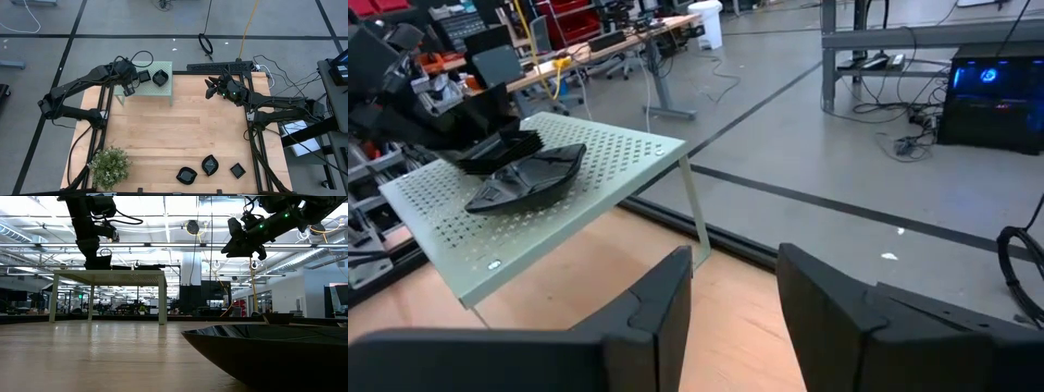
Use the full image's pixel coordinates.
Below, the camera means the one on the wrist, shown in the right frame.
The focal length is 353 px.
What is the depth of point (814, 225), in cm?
168.4
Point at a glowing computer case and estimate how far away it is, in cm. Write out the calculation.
Pixel: (999, 81)
Opposite edges: (989, 50), (989, 147)
Apparent span = 147 - 50 = 97 px
Real span ≈ 49.9 cm
Depth = focal length × real span / apparent span = 353 × 49.9 / 97 = 181.6 cm
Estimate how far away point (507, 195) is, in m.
0.292
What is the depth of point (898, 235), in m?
1.520
